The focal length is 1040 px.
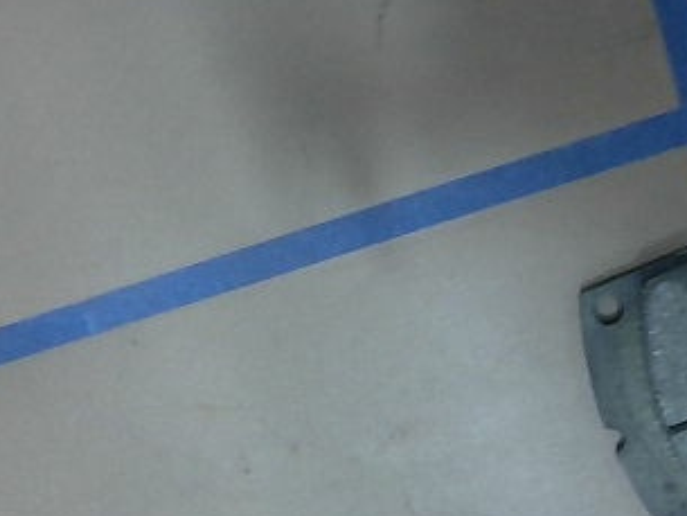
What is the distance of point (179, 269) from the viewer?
287mm

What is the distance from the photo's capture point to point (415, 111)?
10.57 inches

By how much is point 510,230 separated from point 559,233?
1.3cm

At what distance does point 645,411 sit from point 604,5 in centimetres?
11.1

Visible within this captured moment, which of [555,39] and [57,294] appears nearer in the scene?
[555,39]

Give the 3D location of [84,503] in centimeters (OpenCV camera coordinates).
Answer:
(-7.3, 7.0, 31.1)

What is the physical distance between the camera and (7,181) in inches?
11.19

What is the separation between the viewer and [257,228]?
282mm

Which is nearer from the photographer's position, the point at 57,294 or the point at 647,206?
the point at 647,206

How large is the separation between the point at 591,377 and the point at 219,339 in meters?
0.102

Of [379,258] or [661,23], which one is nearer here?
[661,23]

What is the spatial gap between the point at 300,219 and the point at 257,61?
4.2 centimetres

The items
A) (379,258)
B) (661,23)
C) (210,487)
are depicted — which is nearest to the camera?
(661,23)

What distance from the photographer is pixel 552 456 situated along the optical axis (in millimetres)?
294

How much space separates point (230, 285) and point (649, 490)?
0.430 feet

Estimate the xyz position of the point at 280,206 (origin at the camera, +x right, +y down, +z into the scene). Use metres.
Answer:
(-0.016, -0.014, 0.279)

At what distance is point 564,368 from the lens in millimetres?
285

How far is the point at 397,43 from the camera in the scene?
0.865 ft

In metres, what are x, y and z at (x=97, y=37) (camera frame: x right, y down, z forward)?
(-0.060, -0.055, 0.271)

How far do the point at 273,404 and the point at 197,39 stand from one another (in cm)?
10.1

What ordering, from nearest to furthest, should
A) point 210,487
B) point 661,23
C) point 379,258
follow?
point 661,23 → point 379,258 → point 210,487

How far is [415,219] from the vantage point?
0.277 metres

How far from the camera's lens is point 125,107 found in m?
0.275
